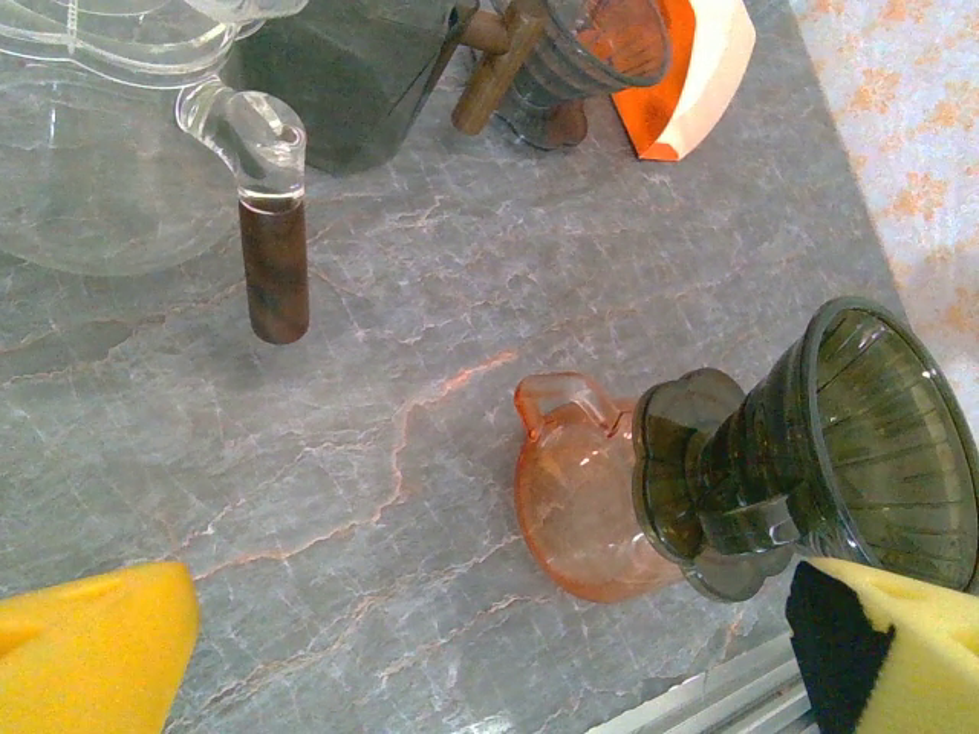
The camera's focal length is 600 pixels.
Please state whether the brown handle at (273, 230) is down or up from the dripper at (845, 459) in the image frame.
Answer: up
in this photo, which way does the brown handle have to slide to end up at the dripper: right or left?
Answer: right
In terms of width, is the brown handle smaller than 1 cm? (yes/no)
Answer: No
